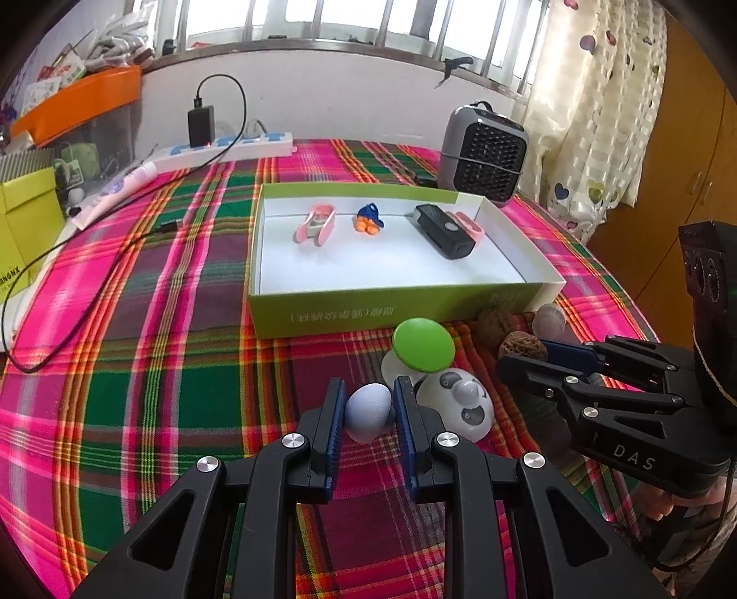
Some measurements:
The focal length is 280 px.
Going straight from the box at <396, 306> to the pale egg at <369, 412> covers 8 centimeters.
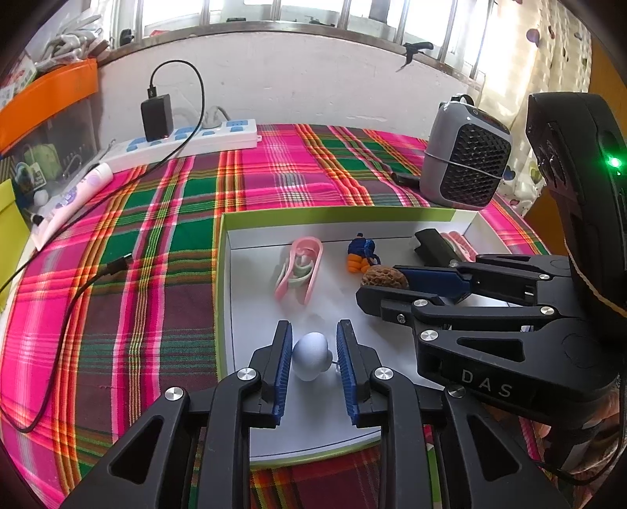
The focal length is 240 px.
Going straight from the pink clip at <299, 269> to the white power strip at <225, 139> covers 25 centimeters.
